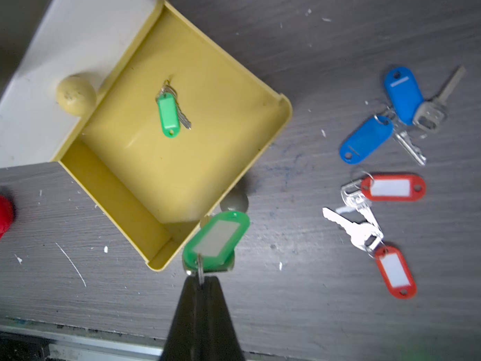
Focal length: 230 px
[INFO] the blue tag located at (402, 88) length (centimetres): 4
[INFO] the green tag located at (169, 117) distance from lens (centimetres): 27
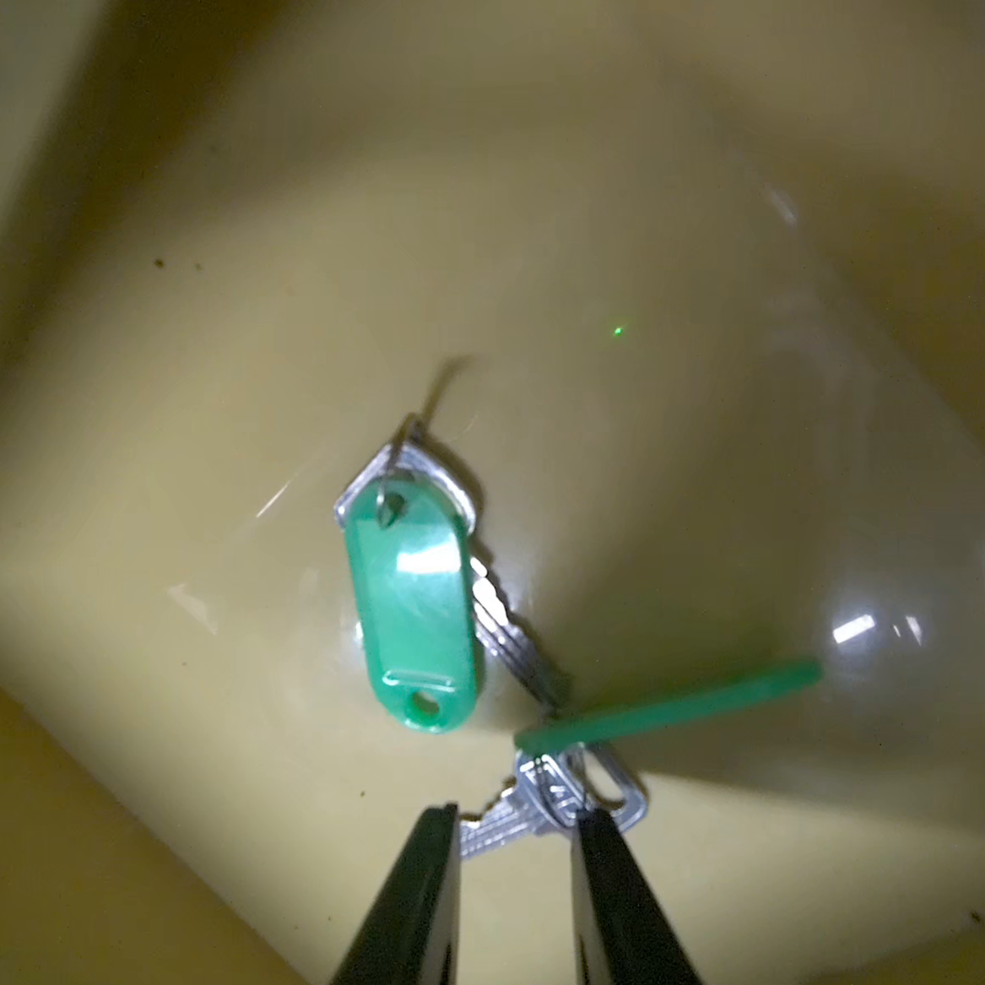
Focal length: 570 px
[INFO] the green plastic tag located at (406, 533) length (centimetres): 5
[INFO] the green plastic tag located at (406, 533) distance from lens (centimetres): 10
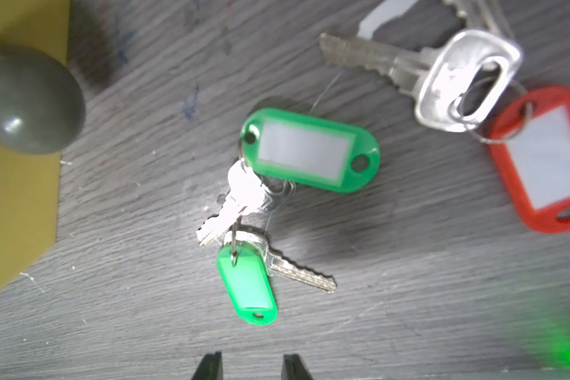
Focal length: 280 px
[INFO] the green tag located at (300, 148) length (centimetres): 5
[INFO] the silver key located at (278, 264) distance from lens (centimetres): 12
